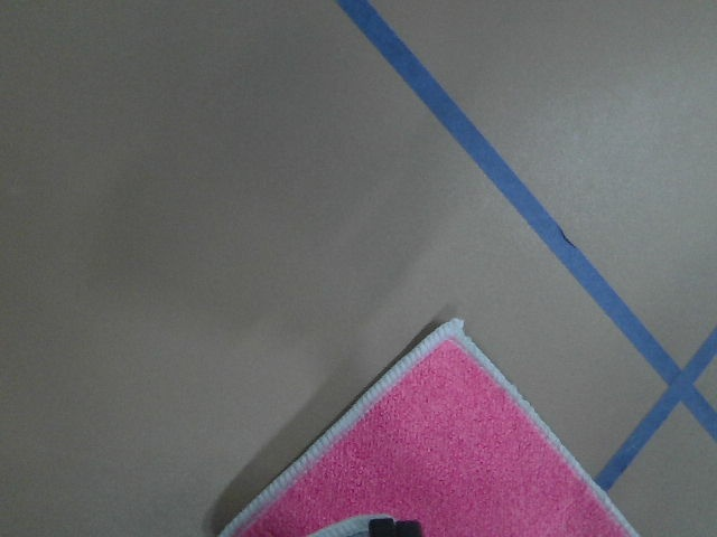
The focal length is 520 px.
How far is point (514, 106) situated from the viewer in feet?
0.72

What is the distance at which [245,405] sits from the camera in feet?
0.67

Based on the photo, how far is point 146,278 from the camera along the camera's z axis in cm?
19.3

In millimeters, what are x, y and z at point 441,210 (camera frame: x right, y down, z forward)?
(35, -25, 217)

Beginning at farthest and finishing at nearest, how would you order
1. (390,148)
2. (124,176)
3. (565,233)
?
(565,233) → (390,148) → (124,176)

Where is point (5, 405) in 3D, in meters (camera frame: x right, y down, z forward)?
(-0.126, 0.048, 0.185)

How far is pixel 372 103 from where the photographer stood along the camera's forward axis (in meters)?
0.21

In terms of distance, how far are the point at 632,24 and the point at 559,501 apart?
218 millimetres

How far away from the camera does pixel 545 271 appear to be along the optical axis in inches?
9.02

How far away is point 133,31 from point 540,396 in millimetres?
221

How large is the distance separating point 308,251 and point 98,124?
0.09 meters

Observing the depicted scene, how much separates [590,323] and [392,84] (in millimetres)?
138

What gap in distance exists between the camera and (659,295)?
24.3 centimetres

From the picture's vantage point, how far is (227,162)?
19.7cm

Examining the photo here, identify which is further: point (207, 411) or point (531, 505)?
point (531, 505)

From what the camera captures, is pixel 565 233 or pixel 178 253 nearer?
pixel 178 253

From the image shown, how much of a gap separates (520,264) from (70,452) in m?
0.19

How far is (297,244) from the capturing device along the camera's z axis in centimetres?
20.4

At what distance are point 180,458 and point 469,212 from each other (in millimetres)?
152

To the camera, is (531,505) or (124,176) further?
(531,505)

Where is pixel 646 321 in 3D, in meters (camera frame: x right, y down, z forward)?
(0.135, 0.024, 0.243)

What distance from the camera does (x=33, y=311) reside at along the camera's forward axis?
0.607 ft

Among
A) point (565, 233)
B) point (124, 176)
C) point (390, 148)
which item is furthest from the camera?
point (565, 233)
